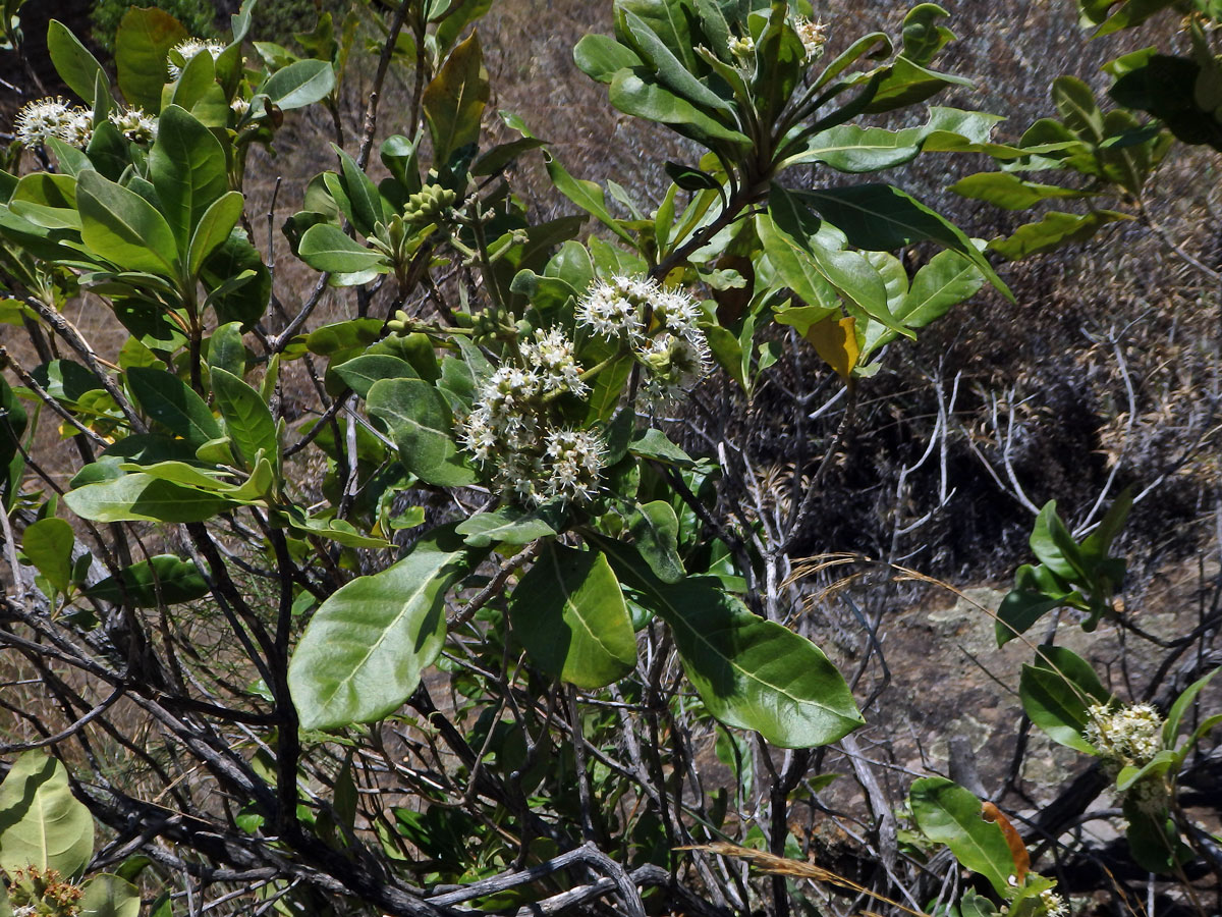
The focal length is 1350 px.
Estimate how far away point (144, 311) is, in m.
0.610
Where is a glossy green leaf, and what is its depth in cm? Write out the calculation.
Pixel: (745, 660)
Edge pixels: (597, 540), (841, 736)
Apparent size = √((841 − 597)² + (736 − 540)²) = 313 px
Real size ≈ 11.5 cm
Distance from the camera = focal length × real size ÷ apparent size = 1350 × 11.5 ÷ 313 = 49.6 cm
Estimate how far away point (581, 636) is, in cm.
48.7
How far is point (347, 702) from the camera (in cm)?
46.8
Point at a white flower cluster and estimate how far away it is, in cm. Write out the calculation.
Pixel: (531, 429)
Edge pixels: (523, 343), (545, 500)
Apparent size = √((545 − 523)² + (500 − 343)²) = 159 px
Real size ≈ 6.0 cm
Distance from the camera = focal length × real size ÷ apparent size = 1350 × 6.0 ÷ 159 = 50.9 cm
